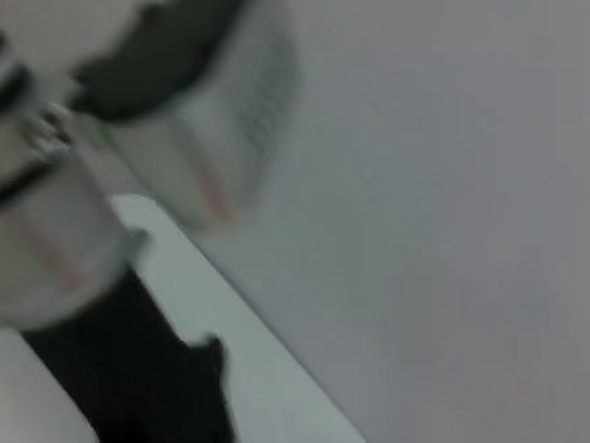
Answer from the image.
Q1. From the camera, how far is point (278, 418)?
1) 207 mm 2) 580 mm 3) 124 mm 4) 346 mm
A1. 2

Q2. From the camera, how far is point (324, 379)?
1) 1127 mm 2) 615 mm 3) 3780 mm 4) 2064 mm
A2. 2

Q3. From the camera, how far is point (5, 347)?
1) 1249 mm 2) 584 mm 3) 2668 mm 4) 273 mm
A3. 2

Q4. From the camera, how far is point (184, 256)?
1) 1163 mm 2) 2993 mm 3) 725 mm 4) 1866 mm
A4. 3

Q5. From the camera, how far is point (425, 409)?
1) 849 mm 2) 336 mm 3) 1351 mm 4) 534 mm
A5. 4

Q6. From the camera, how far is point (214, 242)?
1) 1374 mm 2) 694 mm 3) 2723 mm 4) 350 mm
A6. 2

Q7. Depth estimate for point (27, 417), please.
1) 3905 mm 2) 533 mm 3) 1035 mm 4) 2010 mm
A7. 2

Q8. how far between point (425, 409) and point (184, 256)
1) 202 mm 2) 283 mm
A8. 2

